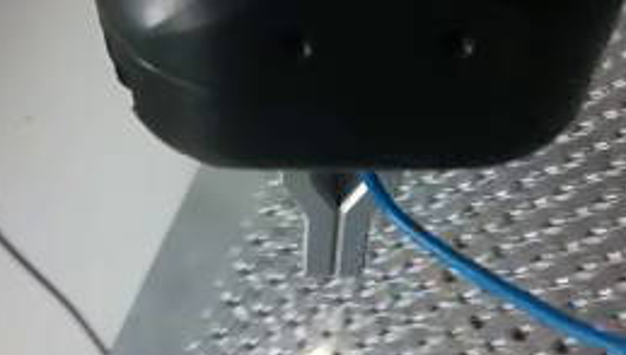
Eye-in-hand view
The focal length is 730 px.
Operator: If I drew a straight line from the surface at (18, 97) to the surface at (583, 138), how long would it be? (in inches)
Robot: They're about 54.5 in apart.
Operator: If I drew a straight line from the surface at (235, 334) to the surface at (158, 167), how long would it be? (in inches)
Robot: They're about 38.4 in apart.
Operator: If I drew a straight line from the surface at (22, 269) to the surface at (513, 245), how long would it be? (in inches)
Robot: They're about 44.5 in apart.
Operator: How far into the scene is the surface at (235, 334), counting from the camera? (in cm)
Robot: Roughly 39.7 cm from the viewpoint.
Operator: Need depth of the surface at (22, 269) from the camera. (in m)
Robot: I'd estimate 1.309 m.
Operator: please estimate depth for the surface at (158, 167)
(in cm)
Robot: Roughly 133.7 cm from the viewpoint.
